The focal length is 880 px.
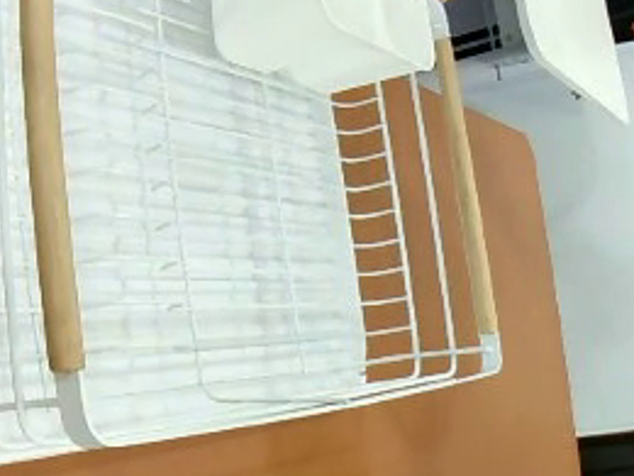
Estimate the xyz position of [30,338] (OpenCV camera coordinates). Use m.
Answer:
(-0.159, 0.054, 0.470)

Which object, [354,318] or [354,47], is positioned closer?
[354,47]

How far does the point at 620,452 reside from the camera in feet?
6.387

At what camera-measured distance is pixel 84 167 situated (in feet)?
1.741

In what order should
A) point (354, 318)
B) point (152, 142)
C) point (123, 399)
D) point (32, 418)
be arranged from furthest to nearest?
point (354, 318) > point (152, 142) > point (123, 399) > point (32, 418)

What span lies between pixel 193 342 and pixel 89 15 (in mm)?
227

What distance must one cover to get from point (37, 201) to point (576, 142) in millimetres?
1854

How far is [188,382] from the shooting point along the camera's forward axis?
57.3 centimetres

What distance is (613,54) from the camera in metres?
1.575

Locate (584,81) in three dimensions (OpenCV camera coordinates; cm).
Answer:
(42.2, -25.1, 134.8)

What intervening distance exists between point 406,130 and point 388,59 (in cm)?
30.0

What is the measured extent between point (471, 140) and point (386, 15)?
0.503 m

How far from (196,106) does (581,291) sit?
5.004ft

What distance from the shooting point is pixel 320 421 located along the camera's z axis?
690mm

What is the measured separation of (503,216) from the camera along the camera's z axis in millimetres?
1121

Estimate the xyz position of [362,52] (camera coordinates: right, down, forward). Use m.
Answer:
(0.032, -0.131, 0.614)

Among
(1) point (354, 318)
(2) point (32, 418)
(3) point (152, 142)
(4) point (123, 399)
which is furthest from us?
(1) point (354, 318)

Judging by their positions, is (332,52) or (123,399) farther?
(332,52)

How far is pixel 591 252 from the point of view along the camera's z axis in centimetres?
197.8

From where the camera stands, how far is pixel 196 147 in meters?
0.625

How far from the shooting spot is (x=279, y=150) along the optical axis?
28.14 inches

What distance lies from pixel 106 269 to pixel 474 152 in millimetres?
657

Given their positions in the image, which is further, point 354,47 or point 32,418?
point 354,47
